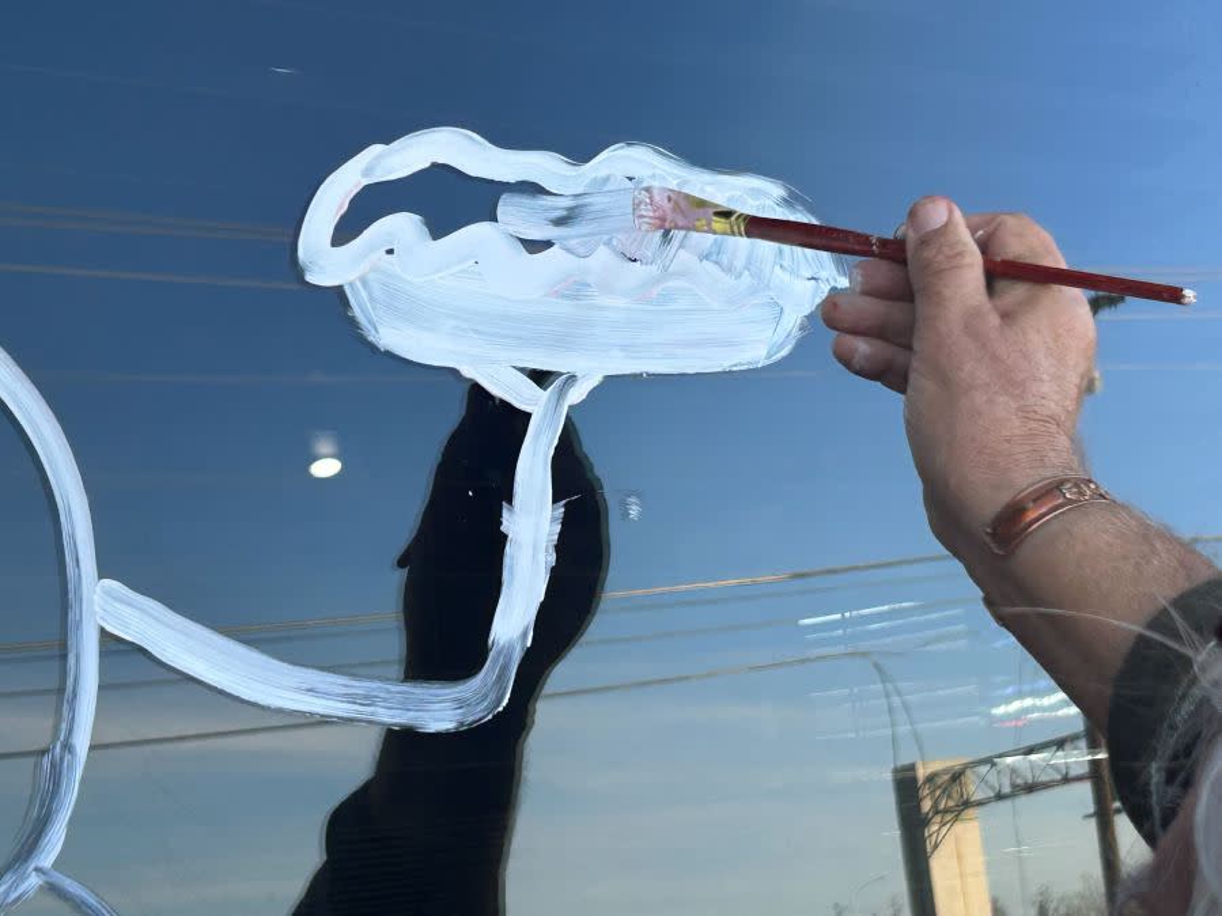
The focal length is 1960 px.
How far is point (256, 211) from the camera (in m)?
0.858
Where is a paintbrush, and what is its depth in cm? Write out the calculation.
Location: (768, 230)
Edge pixels: (502, 197), (1192, 295)
Apparent size = sqrt((1192 - 502)**2 + (295 - 197)**2) = 697 px
Physical size ~ 32.4 cm
Depth = focal length * physical size / apparent size = 1960 * 32.4 / 697 = 91.1 cm
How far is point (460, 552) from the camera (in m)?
0.873
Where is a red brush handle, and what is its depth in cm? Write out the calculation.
Location: (992, 265)
Edge pixels: (744, 224), (1192, 298)
Apparent size = sqrt((1192 - 744)**2 + (298 - 224)**2) = 454 px
Physical size ~ 20.9 cm
Depth = focal length * physical size / apparent size = 1960 * 20.9 / 454 = 90.2 cm
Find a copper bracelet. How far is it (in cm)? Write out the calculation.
Location: (1040, 508)
Edge pixels: (986, 538), (1093, 481)
Apparent size = sqrt((1093 - 986)**2 + (538 - 481)**2) = 121 px
Physical size ~ 5.2 cm
Depth = focal length * physical size / apparent size = 1960 * 5.2 / 121 = 84.2 cm
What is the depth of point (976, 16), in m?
1.064
